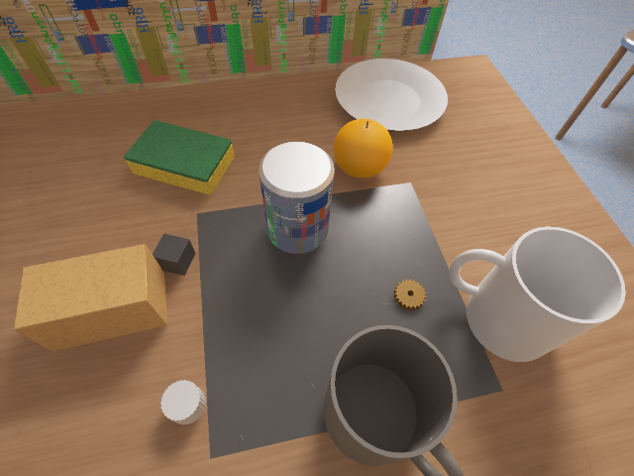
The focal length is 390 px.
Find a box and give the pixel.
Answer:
(91, 297)

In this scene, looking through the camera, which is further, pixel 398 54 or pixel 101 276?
pixel 398 54

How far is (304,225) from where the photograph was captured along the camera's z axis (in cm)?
40.0

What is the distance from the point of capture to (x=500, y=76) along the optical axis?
2.131ft

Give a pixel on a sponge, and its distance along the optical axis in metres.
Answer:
(180, 157), 0.485 metres

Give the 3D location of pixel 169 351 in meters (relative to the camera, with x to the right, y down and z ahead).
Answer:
(-0.146, 0.113, 0.385)

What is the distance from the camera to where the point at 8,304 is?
0.41 metres

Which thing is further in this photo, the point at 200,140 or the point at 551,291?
the point at 200,140

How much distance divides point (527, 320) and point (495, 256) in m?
0.06

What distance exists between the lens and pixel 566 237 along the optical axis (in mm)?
351

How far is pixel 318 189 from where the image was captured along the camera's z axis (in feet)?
1.19

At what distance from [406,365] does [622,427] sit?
21.6cm

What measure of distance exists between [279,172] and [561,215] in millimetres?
370

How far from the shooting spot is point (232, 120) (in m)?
0.57

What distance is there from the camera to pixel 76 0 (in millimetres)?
649

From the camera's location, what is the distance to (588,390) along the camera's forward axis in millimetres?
378

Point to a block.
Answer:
(174, 254)

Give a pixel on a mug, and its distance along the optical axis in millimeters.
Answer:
[553,280], 394 millimeters

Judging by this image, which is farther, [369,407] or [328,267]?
[328,267]

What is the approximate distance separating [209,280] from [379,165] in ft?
0.80

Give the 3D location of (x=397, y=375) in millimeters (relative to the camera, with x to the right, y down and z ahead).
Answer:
(78, 133, 374)
